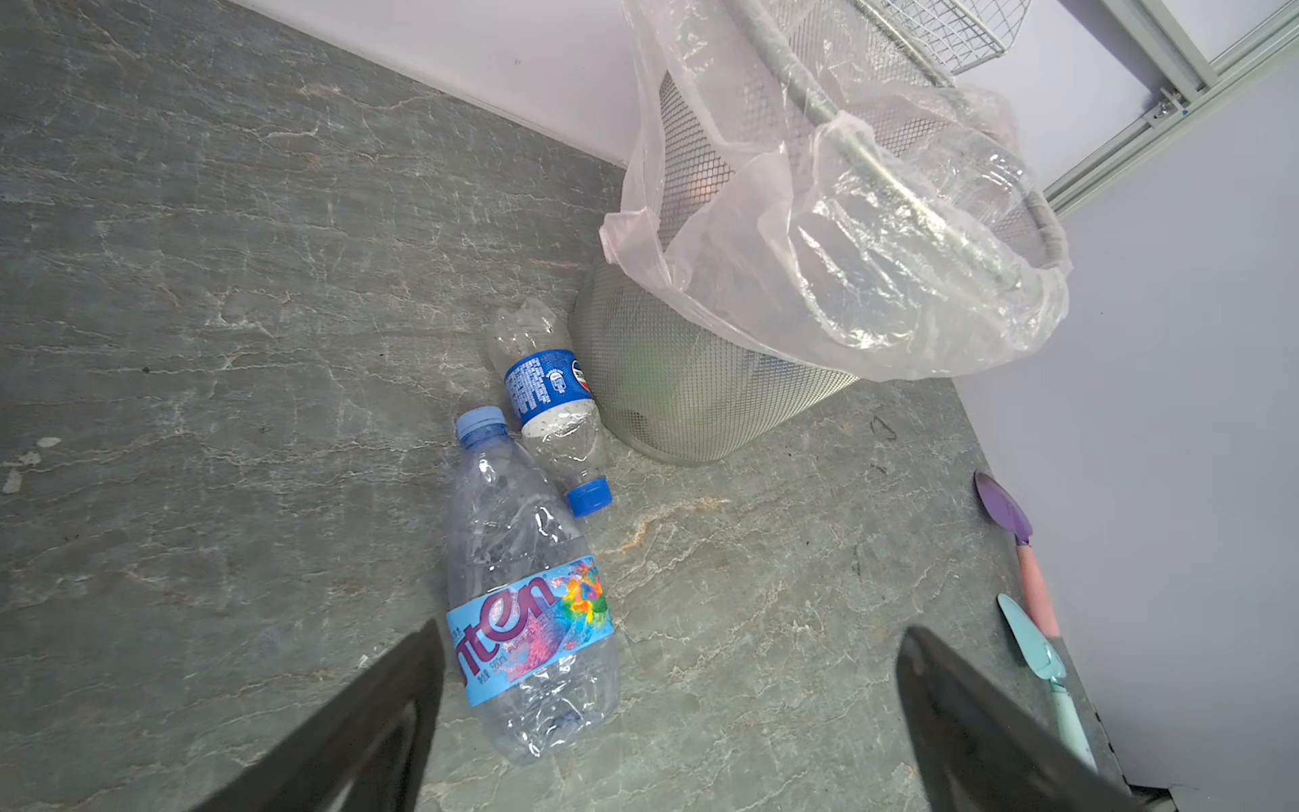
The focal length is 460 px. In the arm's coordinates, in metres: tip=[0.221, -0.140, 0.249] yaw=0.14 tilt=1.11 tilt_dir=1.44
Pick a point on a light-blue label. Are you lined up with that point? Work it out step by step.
Light-blue label: at (516, 630)
Going straight down, the gripper lands at: (470, 699)
Gap right in the picture ≈ 0.018 m
Gap up in the picture ≈ 0.032 m
Picture right, in the arm's axes = (cos(yaw), sin(yaw)) = (cos(0.14), sin(0.14)) = (0.990, 0.140)
Picture up, in the arm's axes = (-sin(yaw), cos(yaw)) = (-0.140, 0.990)
Move = gap right · picture right + gap up · picture up = 0.018 · (0.990, 0.140) + 0.032 · (-0.140, 0.990) = (0.013, 0.034) m
Target = tip + move = (0.221, -0.140) + (0.013, 0.034) = (0.234, -0.106) m
Distance to move = √(0.013² + 0.034²) = 0.036 m
Lined up (within 0.02 m)? 0.036 ≥ 0.02, so no
